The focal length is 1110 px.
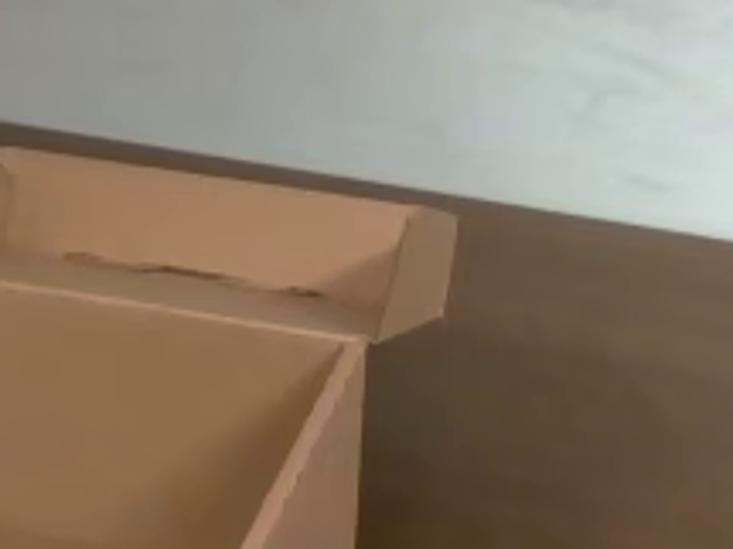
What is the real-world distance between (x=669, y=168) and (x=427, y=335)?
0.192m

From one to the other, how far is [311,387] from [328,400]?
3.8 centimetres

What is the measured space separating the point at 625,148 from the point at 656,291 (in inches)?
3.87

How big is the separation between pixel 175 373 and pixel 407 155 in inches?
14.29

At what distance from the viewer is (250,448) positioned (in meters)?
0.309

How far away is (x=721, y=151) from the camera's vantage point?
1.930 feet

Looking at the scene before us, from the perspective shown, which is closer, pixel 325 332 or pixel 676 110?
pixel 325 332

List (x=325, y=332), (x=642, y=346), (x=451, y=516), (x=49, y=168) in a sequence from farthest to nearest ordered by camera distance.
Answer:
(x=642, y=346) > (x=49, y=168) > (x=451, y=516) > (x=325, y=332)

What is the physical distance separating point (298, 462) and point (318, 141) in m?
0.445

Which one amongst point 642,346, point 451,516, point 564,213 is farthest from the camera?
point 564,213

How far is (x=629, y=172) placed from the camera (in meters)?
0.609

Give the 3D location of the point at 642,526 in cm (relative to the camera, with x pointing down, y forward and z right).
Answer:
(8.8, 37.9, 9.7)

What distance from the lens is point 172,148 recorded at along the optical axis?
69.5 cm

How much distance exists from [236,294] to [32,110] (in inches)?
16.65

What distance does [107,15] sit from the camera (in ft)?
2.198

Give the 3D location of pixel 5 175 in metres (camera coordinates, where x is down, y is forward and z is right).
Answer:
(-0.038, 0.444, -0.142)

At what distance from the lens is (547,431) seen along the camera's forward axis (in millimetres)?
431

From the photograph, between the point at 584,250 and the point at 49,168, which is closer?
the point at 49,168

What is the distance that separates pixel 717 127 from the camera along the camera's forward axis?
584mm

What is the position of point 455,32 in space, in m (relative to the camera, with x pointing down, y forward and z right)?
(-0.129, 0.607, 0.048)

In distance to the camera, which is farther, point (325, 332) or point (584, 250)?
point (584, 250)

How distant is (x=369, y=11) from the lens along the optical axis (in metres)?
0.618

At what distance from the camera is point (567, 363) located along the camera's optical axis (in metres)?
0.478
